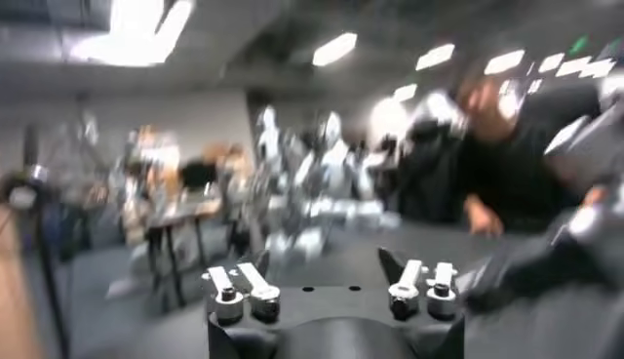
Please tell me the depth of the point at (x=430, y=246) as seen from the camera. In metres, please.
0.784m
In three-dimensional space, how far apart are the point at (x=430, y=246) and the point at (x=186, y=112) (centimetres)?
669.6cm
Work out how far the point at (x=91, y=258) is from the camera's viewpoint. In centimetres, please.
462.3cm
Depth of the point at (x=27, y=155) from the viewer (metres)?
1.189m
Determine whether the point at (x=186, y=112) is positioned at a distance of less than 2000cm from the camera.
yes
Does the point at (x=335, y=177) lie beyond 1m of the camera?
yes
